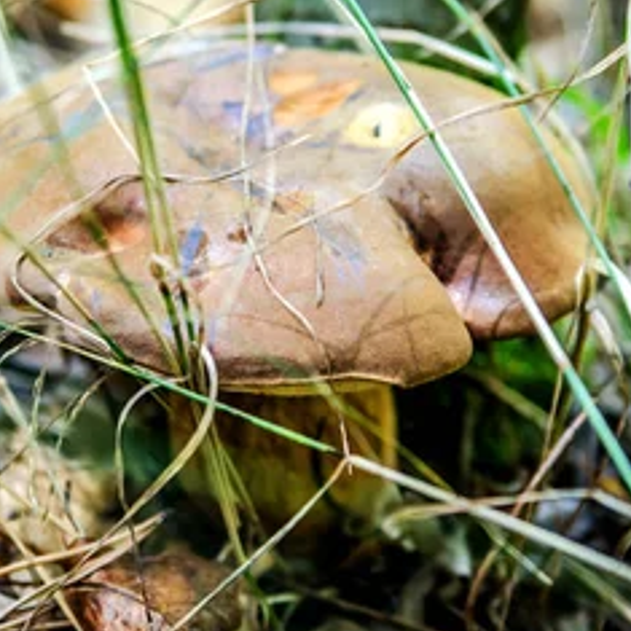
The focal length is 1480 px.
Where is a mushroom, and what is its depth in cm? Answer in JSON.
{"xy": [267, 240], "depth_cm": 21.7}
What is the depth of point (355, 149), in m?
0.237
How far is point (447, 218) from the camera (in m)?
0.235
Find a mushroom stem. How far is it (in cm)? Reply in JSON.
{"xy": [294, 460], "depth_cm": 25.7}
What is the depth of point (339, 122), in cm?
24.3
